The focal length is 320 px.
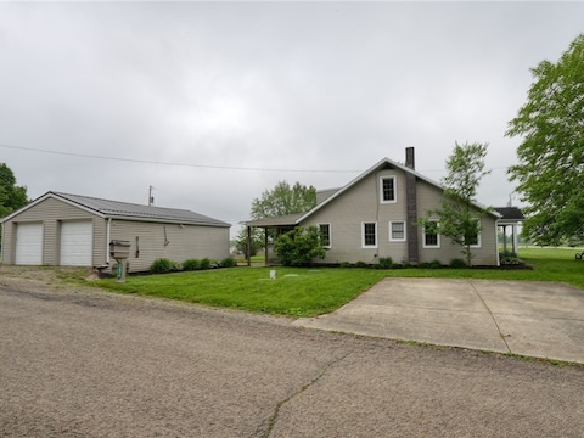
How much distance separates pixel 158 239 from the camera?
1755 cm

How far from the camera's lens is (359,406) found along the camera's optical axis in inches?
114

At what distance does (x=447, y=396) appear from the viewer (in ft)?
10.2

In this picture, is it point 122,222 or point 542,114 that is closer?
point 122,222

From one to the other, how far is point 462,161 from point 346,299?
1082cm

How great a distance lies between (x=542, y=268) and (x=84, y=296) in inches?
764

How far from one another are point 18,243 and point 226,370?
19.2 meters

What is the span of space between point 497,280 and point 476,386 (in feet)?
32.5

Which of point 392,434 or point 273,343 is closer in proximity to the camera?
point 392,434

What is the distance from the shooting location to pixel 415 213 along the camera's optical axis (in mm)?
16683

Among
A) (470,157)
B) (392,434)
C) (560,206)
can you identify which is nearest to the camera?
(392,434)

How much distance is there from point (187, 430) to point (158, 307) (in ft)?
17.4

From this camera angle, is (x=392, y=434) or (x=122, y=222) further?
(x=122, y=222)

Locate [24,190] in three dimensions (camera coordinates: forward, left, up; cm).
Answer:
(3783, 3054, 326)

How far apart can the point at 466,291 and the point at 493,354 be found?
5547 mm

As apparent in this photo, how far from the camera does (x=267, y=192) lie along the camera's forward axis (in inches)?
1994

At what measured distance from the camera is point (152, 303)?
781cm

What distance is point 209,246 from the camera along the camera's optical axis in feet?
70.9

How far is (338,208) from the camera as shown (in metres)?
18.5

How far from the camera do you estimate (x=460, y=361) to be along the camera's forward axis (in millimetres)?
4125

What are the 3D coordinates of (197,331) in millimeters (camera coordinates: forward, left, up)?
(5449, 1587, -1912)

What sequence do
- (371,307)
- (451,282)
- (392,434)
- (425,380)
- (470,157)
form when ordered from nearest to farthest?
(392,434), (425,380), (371,307), (451,282), (470,157)

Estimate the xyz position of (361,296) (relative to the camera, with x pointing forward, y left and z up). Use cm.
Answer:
(883, -199, -218)
